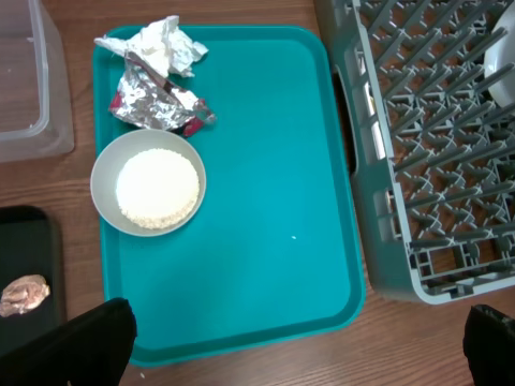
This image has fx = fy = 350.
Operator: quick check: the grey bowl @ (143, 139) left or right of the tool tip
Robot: left
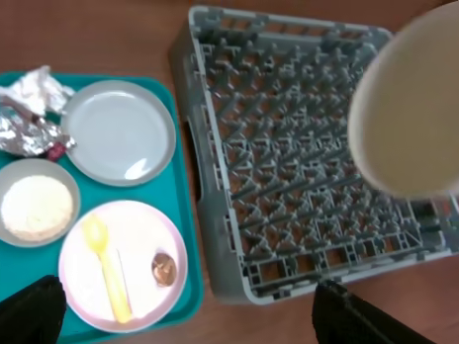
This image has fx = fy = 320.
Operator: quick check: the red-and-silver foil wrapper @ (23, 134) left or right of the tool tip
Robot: left
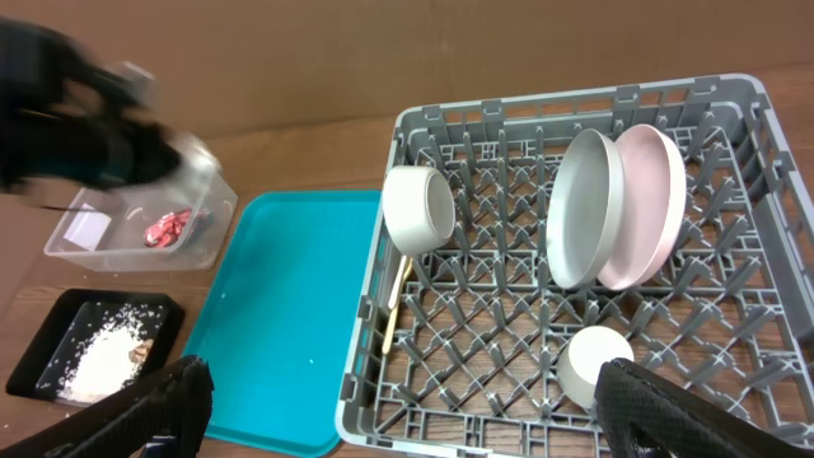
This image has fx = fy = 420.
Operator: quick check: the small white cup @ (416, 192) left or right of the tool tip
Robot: right
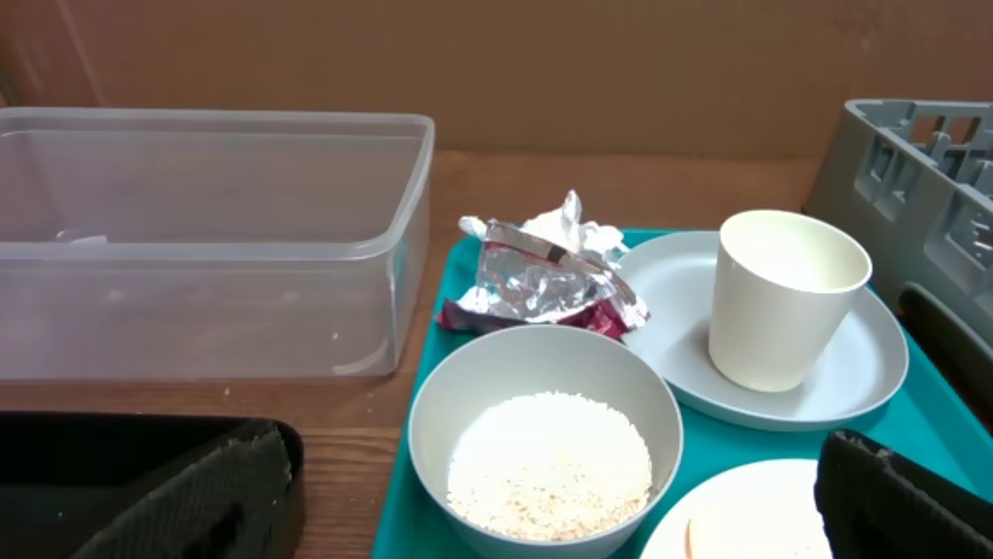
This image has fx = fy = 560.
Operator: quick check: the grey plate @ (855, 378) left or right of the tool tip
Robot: right
